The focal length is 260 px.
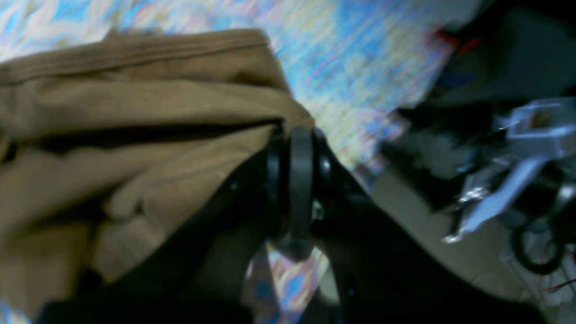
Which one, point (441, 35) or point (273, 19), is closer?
point (273, 19)

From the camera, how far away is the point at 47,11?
0.761ft

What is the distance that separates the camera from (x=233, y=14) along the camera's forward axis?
0.314 meters

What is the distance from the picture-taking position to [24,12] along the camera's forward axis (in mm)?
223

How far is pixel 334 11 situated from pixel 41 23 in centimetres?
33.8

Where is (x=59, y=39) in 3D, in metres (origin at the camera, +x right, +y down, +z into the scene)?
(-0.200, -0.108, 0.231)

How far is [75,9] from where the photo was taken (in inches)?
9.56

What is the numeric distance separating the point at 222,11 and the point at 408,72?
0.290 meters

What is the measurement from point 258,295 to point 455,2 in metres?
0.660

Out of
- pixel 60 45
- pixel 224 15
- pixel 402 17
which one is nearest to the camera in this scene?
pixel 60 45

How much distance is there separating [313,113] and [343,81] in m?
0.073

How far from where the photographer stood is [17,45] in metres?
0.218

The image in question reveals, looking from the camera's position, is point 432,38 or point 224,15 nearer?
point 224,15

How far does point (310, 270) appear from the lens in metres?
0.268

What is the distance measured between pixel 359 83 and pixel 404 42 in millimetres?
141

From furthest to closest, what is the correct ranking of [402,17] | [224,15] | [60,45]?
[402,17] > [224,15] > [60,45]

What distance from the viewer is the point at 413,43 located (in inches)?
17.10

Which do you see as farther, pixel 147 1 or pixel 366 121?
pixel 366 121

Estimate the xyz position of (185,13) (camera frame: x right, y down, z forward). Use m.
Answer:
(-0.113, -0.163, 0.288)

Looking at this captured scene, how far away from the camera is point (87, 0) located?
248 mm

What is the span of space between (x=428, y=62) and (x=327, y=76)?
0.217m

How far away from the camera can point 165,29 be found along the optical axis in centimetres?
27.4

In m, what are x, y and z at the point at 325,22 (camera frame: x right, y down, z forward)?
(0.054, -0.199, 0.369)
